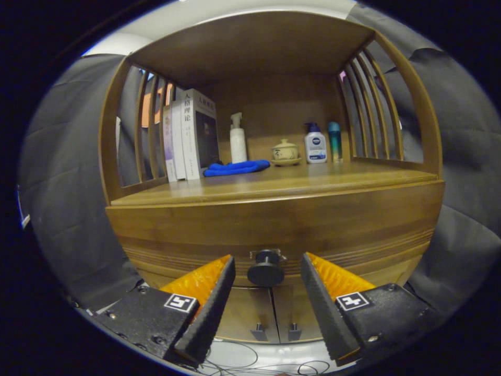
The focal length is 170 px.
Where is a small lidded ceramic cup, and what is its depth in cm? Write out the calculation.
Pixel: (285, 153)
Edge pixels: (272, 152), (298, 152)
Size in the image = 298 - 272 = 26 px
Real size ≈ 7.0 cm
Depth = focal length × real size / size in the image = 170 × 7.0 / 26 = 45.8 cm
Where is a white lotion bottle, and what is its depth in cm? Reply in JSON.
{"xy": [315, 143], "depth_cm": 45.0}
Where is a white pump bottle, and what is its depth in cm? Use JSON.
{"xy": [237, 140], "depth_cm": 44.9}
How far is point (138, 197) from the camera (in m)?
0.205
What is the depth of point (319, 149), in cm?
45.5
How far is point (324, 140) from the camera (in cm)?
45.2
